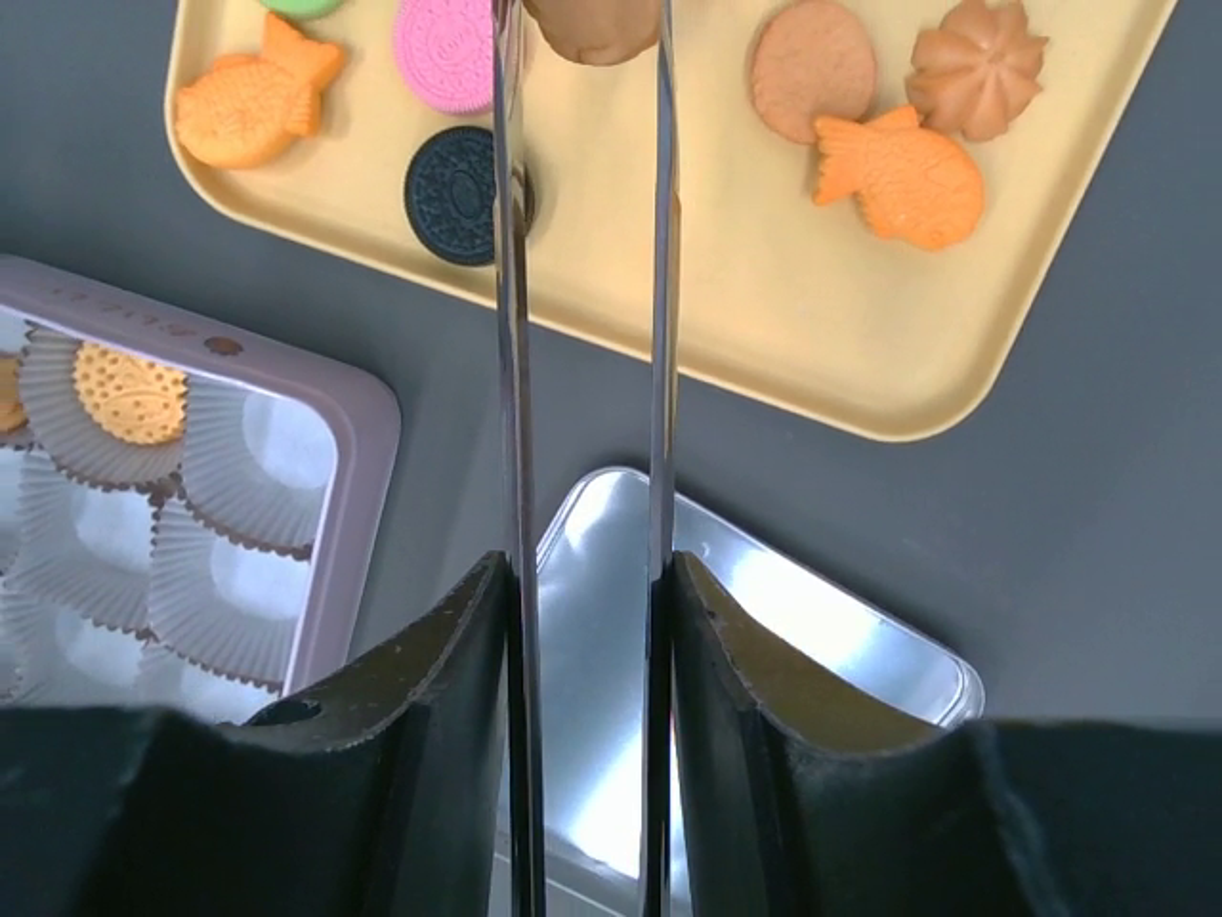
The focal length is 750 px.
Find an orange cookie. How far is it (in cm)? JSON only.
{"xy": [812, 65], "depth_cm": 24.5}
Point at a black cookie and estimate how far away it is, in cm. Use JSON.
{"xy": [451, 172], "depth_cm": 25.8}
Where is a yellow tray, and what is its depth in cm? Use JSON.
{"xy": [867, 335], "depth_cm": 27.1}
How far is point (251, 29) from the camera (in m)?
0.260
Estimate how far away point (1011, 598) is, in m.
0.296
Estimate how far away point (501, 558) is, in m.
0.136
